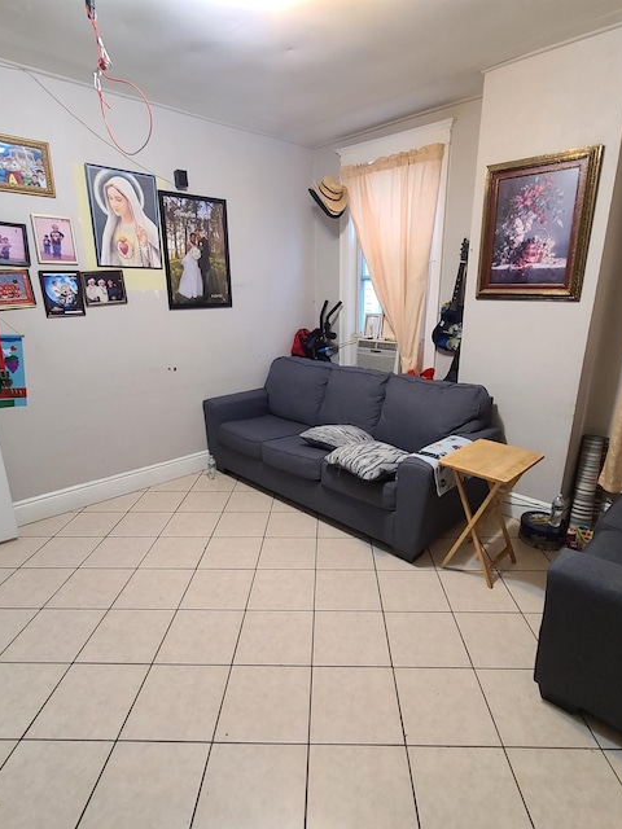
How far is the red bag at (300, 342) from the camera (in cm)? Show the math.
Endpoints: (302, 328), (298, 356)
Physical size ≈ 26.7 cm
Size in the image = √((302 - 298)² + (356 - 328)²) = 28 px
Focal length ≈ 430 px
Depth = focal length · physical size / size in the image = 430 · 26.7 / 28 = 410.0 cm
